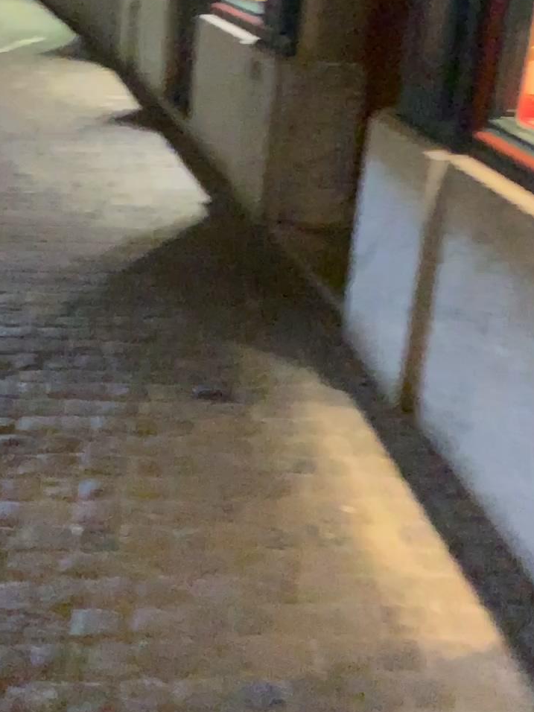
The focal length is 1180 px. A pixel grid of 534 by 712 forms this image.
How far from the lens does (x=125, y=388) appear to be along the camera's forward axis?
10.7 ft

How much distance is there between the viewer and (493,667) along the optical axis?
7.42ft

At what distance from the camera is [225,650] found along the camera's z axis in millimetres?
2237

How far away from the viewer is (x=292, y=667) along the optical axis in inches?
87.0

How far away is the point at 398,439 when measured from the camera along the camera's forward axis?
3168 millimetres

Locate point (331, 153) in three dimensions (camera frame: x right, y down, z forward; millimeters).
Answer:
(253, -790, 4614)

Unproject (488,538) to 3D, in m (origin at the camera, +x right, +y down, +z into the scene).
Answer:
(0.49, 0.41, 2.72)

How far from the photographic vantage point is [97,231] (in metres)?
4.50

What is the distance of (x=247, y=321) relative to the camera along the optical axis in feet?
12.5

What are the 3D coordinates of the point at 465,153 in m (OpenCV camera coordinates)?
(0.50, -0.52, 3.03)

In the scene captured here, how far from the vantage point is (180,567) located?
8.16 ft

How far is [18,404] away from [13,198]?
1.90m

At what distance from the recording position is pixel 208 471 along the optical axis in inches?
113
